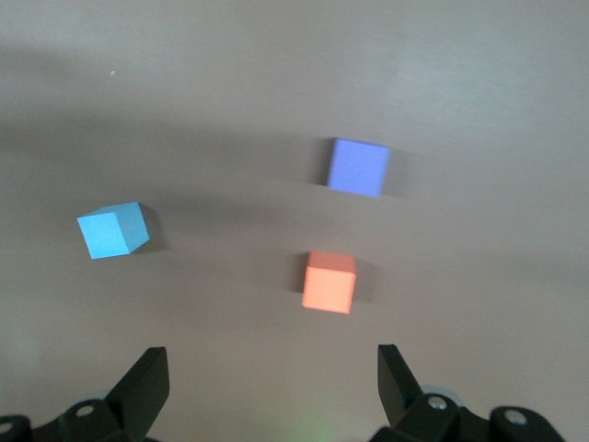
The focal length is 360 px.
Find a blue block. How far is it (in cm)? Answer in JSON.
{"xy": [113, 230], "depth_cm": 48.0}
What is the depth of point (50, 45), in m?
0.477
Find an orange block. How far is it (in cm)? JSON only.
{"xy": [329, 278], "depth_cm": 47.4}
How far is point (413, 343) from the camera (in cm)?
56.0
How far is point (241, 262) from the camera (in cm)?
54.7
